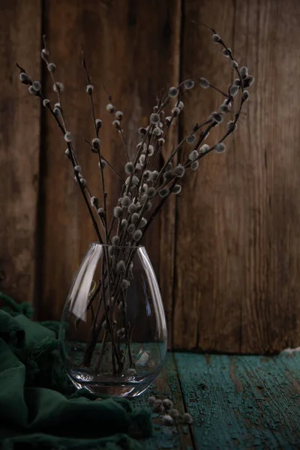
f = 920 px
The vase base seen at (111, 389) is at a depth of 123.6 centimetres.
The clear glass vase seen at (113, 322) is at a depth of 122.8 centimetres.
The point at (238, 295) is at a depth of 156.0 centimetres.
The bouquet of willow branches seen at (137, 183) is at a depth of 124.1 centimetres.
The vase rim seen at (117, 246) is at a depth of 123.0 centimetres.
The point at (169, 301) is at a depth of 156.2 centimetres.
